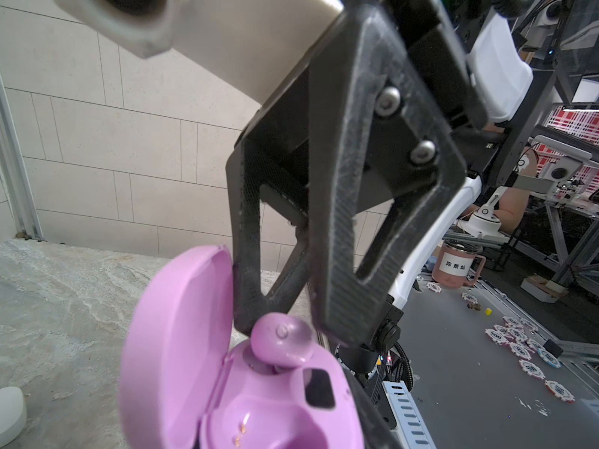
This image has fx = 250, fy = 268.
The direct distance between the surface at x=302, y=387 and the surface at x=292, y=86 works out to 0.09 metres.
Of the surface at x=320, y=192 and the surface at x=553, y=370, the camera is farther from the surface at x=553, y=370.
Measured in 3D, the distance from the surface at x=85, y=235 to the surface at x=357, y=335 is 0.81 metres.
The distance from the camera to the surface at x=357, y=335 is 0.07 metres.
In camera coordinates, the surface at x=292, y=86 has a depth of 0.09 metres.
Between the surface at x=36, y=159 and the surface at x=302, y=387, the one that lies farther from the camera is the surface at x=36, y=159.
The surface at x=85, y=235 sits 0.63 metres from the camera.
